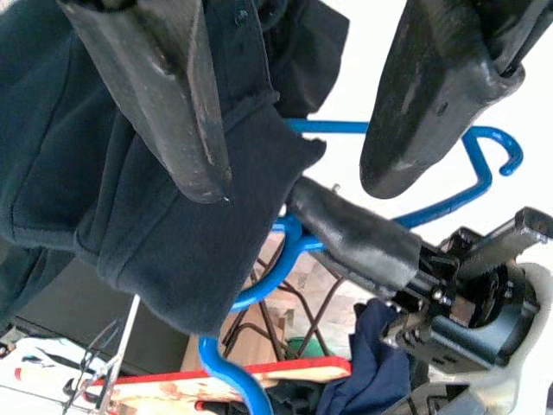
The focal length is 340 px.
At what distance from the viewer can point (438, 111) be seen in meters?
0.06

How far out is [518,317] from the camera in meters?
0.14

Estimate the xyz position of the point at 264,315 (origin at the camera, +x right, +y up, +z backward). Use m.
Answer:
(-0.032, -0.287, -0.963)

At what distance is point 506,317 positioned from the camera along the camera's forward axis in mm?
140

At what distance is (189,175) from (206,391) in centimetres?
91.5

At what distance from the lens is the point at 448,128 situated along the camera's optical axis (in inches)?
2.52

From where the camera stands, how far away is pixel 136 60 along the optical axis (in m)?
0.06

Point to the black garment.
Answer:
(130,216)

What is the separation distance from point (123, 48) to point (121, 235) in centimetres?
10.1

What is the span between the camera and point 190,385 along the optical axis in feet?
2.76

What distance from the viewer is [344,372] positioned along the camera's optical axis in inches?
29.08

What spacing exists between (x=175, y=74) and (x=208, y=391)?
36.95 inches

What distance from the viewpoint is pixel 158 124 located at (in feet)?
0.20

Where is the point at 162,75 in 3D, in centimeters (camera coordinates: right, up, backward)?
(-1.9, 2.2, -5.6)
